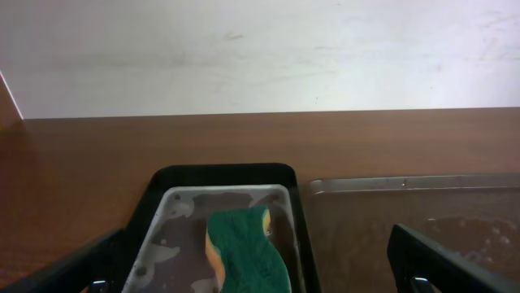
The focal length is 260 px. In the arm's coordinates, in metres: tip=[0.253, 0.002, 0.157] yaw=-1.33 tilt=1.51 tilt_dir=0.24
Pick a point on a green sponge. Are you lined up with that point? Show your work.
Green sponge: pixel (244, 259)
Spot straight below the gripper: below the picture
Offset right in the picture ≈ -0.016 m
Offset up in the picture ≈ 0.095 m
Picture right, in the arm's axes = (cos(yaw), sin(yaw)) = (cos(-1.33), sin(-1.33)) = (0.238, -0.971)
Picture up, in the arm's axes = (-sin(yaw), cos(yaw)) = (0.971, 0.238)
Move = offset right * picture right + offset up * picture up = -0.016 * (0.238, -0.971) + 0.095 * (0.971, 0.238) = (0.088, 0.038) m
New position = tip + move = (0.253, 0.002) + (0.088, 0.038) = (0.341, 0.040) m
Length of the move = sqrt(0.088^2 + 0.038^2) = 0.096 m
Lined up (within 0.02 m)? 0.096 >= 0.02, so no
